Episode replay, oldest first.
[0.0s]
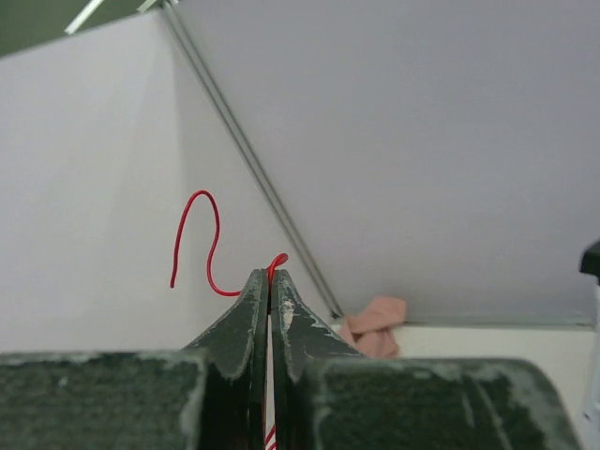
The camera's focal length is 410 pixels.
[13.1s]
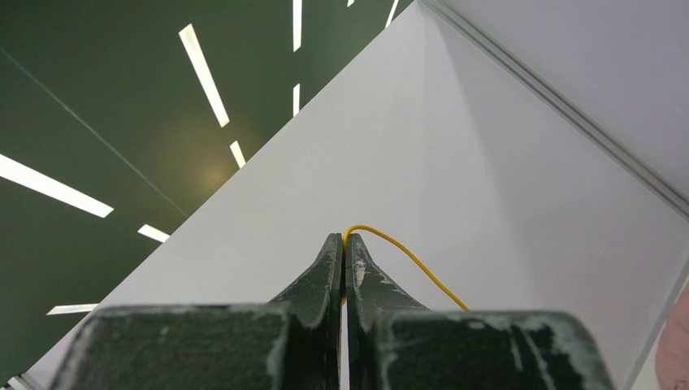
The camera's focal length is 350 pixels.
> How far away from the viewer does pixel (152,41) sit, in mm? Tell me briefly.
Depth: 1788 mm.
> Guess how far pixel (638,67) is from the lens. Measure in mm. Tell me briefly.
Looks like 722 mm.
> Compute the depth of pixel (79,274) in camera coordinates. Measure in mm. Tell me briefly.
About 2401 mm from the camera.
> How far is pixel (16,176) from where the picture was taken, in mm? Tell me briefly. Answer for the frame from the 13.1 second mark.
It's roughly 1653 mm from the lens.
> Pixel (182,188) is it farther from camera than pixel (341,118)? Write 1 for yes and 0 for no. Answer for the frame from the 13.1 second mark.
1
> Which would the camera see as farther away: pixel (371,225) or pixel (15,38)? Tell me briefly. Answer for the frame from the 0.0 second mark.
Pixel (15,38) is further away.
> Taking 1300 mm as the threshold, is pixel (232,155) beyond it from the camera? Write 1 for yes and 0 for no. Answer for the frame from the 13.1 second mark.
1
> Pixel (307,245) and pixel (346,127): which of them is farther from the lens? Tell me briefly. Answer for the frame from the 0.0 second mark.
Pixel (307,245) is further.
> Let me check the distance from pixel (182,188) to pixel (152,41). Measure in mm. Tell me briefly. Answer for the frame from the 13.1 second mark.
About 1254 mm.
